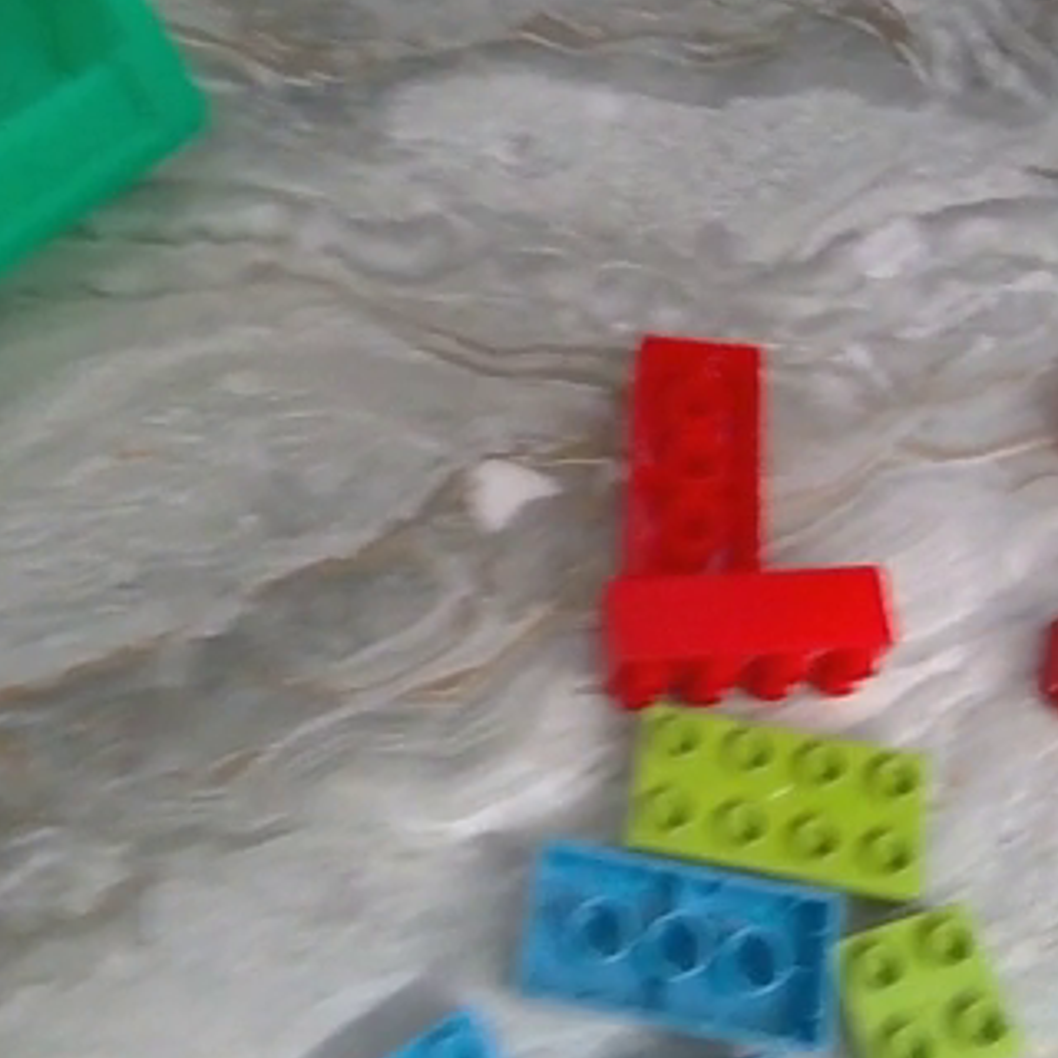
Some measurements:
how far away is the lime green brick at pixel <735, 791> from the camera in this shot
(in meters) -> ~0.28 metres
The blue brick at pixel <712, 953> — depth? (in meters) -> ~0.27 metres
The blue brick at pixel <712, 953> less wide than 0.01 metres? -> nope
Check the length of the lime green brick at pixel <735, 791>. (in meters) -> ~0.06 metres
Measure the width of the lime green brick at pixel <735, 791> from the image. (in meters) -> ~0.03 metres
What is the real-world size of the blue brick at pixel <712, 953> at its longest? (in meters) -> ~0.06 metres
